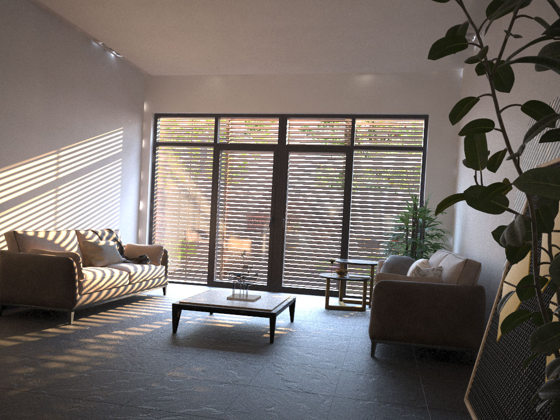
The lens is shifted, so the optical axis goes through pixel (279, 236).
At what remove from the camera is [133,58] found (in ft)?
23.1

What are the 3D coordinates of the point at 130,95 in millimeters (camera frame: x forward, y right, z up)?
(7826, -2417, 2273)

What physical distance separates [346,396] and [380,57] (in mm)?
4841

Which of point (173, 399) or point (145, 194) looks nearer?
point (173, 399)

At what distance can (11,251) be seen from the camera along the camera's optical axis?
199 inches

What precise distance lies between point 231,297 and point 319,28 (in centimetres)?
325

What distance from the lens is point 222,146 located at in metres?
8.11

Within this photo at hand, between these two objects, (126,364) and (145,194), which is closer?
(126,364)

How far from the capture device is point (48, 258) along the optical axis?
4904 mm

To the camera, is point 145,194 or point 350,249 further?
point 145,194

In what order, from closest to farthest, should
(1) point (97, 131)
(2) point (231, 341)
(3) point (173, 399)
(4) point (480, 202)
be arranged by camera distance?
(4) point (480, 202), (3) point (173, 399), (2) point (231, 341), (1) point (97, 131)

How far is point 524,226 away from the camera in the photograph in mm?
1361

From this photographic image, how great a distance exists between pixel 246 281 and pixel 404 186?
3.57 m

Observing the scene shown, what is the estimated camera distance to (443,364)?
13.6 feet

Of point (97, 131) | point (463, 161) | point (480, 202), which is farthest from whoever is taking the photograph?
point (97, 131)

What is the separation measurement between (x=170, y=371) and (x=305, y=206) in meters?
4.74

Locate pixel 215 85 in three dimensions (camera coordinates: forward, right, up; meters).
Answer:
(8.02, -1.07, 2.50)

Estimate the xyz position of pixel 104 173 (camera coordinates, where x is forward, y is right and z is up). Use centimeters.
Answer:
(724, -262, 94)

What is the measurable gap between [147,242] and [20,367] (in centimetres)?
496

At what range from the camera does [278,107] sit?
780cm

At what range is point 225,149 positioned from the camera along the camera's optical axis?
8099mm

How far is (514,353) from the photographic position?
8.52 feet

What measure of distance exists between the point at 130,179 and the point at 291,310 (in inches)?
156
